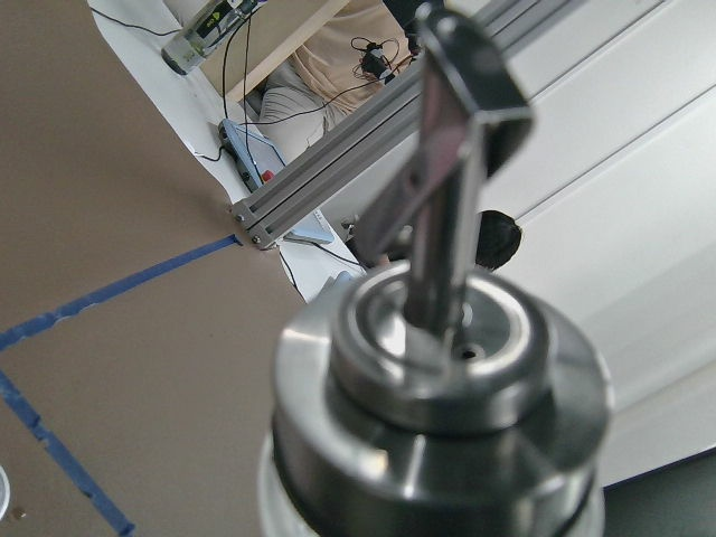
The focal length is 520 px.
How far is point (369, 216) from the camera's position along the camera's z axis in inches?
5.56

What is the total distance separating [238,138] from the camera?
107.2cm

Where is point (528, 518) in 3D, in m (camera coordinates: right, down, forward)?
(0.037, 0.054, 0.112)

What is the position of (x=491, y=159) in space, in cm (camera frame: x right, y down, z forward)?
(2.7, -2.2, 10.4)

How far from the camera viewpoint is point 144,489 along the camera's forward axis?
31.3 cm

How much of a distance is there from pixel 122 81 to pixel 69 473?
0.488 m

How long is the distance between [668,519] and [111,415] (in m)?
0.827

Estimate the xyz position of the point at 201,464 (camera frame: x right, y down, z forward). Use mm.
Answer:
(-110, 138, 361)

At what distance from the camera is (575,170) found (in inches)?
93.90

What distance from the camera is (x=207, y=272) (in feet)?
1.701

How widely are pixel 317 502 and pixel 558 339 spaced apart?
0.240 ft

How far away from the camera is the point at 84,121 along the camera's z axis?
496 millimetres

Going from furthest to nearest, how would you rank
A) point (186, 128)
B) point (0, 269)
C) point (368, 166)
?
point (186, 128) → point (368, 166) → point (0, 269)

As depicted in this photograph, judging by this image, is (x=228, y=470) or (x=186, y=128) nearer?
(x=228, y=470)

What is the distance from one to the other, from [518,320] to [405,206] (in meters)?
0.042

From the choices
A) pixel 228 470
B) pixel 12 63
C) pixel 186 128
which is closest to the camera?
pixel 228 470

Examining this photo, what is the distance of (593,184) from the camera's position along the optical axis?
2.380 m

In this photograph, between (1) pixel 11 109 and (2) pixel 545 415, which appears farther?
(1) pixel 11 109

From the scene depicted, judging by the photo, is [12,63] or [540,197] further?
[540,197]

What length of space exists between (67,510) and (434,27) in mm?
291

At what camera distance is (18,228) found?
35.2cm

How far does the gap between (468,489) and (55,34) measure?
631mm

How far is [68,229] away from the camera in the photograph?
15.37 inches
